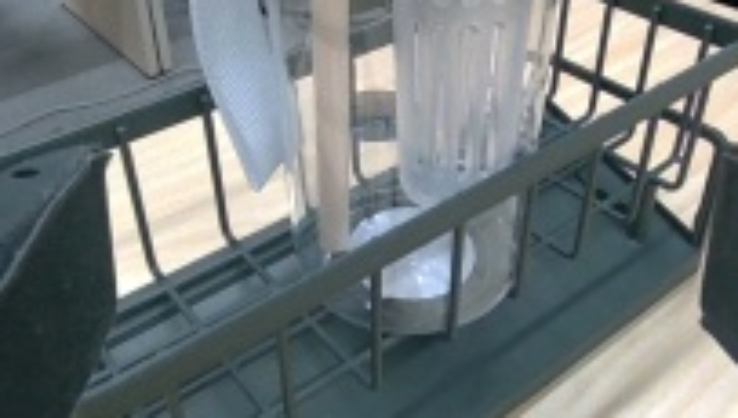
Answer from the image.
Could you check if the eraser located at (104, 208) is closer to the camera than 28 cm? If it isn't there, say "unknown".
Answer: unknown
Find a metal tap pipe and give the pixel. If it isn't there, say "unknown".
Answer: unknown
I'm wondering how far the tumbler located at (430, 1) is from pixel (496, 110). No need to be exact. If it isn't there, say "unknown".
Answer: approximately 4 cm
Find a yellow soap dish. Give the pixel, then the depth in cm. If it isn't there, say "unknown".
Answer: unknown
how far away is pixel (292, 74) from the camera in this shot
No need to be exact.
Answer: approximately 18 cm
